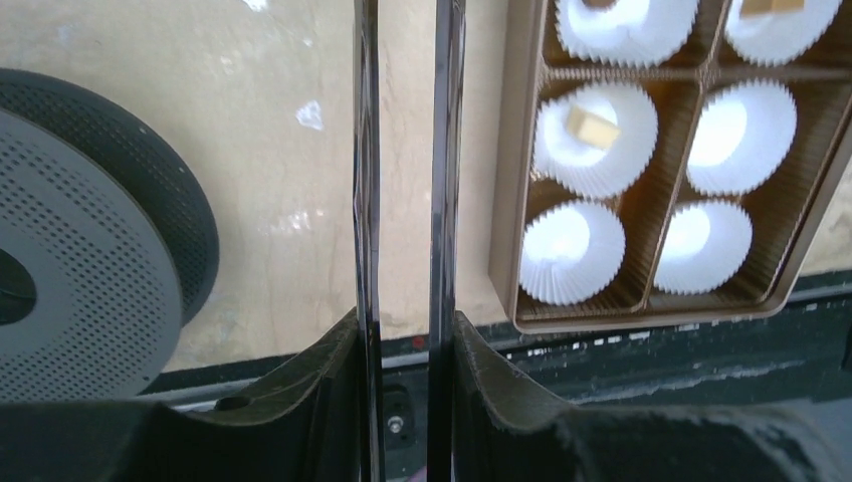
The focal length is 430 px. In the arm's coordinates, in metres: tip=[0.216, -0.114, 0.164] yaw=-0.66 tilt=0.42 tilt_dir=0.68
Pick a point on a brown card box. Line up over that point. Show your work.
Brown card box: at (785, 206)
Spot straight below the gripper: (410, 314)
Error right in the picture ≈ 0.261 m
Error up in the picture ≈ -0.011 m, ignoring height (the point only appears above the landing spot because of the viewpoint)
Picture right, in the arm's axes = (cos(yaw), sin(yaw)) = (cos(-0.66), sin(-0.66)) = (0.790, -0.613)
Picture up, in the arm's axes = (-sin(yaw), cos(yaw)) = (0.613, 0.790)
Move = error right × picture right + error up × picture up = 0.261 × (0.790, -0.613) + (-0.011) × (0.613, 0.790) = (0.199, -0.169) m
Target = tip + move = (0.216, -0.114) + (0.199, -0.169) = (0.415, -0.283) m
Distance to move = √(0.199² + (-0.169)²) = 0.261 m
Already lined up (within 0.02 m)? 0.261 ≥ 0.02, so no
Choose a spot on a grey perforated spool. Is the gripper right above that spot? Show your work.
Grey perforated spool: at (86, 348)
Spot straight below the gripper: (410, 314)
Error right in the picture ≈ -0.181 m
Error up in the picture ≈ -0.076 m
Picture right, in the arm's axes = (cos(yaw), sin(yaw)) = (cos(-0.66), sin(-0.66)) = (0.790, -0.613)
Picture up, in the arm's axes = (-sin(yaw), cos(yaw)) = (0.613, 0.790)
Move = error right × picture right + error up × picture up = -0.181 × (0.790, -0.613) + (-0.076) × (0.613, 0.790) = (-0.190, 0.051) m
Target = tip + move = (0.216, -0.114) + (-0.190, 0.051) = (0.026, -0.063) m
Distance to move = √((-0.190)² + 0.051²) = 0.197 m
Lined up (within 0.02 m)? 0.197 ≥ 0.02, so no
